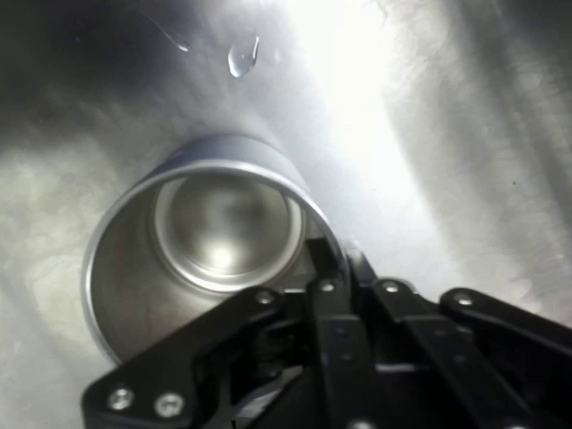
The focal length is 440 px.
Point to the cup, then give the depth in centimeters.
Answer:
[126,292], 17.3 centimeters

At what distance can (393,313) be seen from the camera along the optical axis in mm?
116

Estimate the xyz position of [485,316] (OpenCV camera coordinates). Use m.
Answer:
(0.051, 0.026, 0.117)

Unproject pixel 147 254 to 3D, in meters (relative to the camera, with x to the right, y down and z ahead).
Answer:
(-0.063, 0.018, 0.195)

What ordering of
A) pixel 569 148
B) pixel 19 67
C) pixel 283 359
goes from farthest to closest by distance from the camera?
pixel 569 148 → pixel 19 67 → pixel 283 359

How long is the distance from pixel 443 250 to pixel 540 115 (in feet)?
0.272

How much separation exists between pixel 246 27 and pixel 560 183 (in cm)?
18.0

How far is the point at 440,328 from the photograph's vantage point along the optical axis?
0.339 ft

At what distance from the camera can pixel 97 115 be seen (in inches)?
8.20

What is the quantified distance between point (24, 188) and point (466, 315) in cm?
20.7

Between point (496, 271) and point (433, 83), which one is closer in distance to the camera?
point (433, 83)

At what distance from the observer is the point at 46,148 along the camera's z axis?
0.210 meters

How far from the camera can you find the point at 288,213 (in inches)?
8.74

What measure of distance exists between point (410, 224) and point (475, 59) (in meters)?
0.087

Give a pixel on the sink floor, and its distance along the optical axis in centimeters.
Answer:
(13, 196), 21.4 centimeters

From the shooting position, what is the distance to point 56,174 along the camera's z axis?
0.214 meters

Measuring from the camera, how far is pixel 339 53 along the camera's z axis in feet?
0.696

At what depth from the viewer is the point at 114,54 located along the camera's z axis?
202mm

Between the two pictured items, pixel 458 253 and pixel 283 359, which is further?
pixel 458 253
